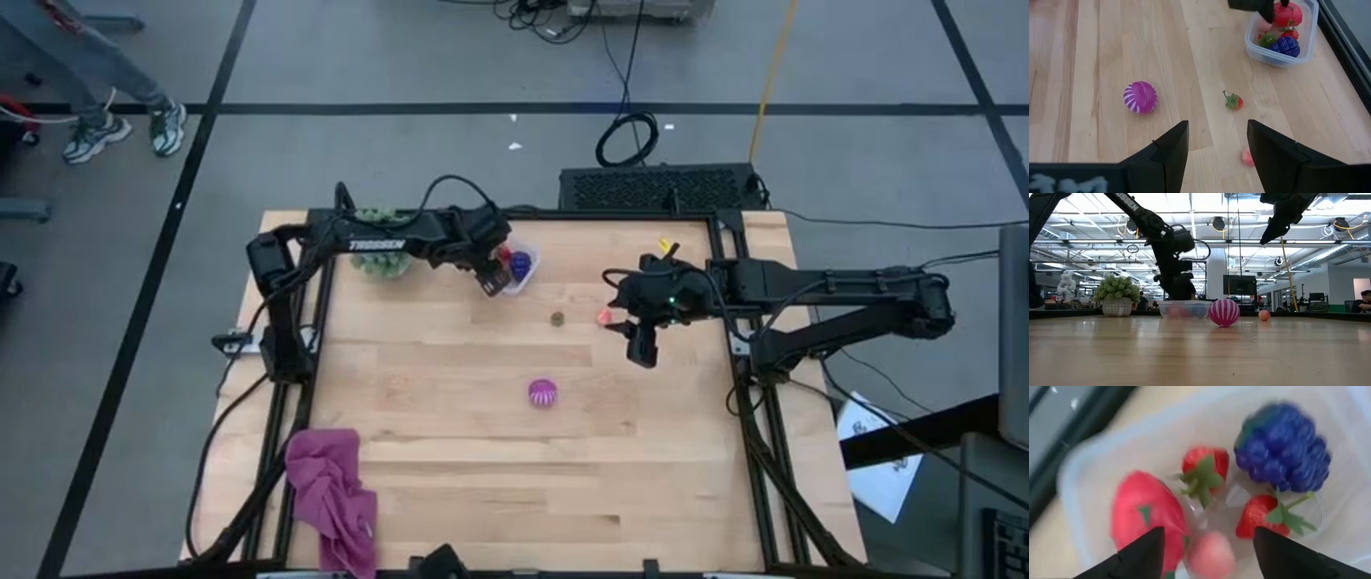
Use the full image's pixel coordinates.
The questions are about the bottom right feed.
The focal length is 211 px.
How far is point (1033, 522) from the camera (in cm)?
17.7
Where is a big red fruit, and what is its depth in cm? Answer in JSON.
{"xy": [1141, 514], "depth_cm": 11.8}
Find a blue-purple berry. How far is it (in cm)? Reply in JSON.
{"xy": [1282, 445], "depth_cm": 11.2}
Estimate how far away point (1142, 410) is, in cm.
17.7
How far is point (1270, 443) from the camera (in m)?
0.113
